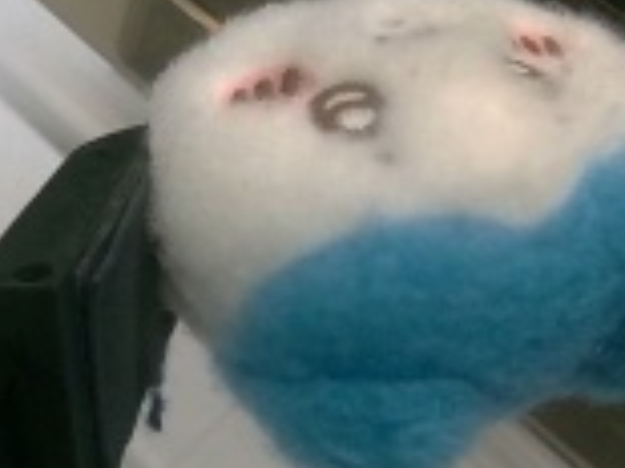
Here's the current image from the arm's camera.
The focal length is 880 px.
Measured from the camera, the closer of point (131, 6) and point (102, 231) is point (102, 231).
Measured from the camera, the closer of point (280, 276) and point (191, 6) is point (280, 276).
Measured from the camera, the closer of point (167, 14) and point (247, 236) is point (247, 236).
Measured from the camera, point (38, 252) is 3.0 inches away.
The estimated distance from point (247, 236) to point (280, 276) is 0.2 inches.
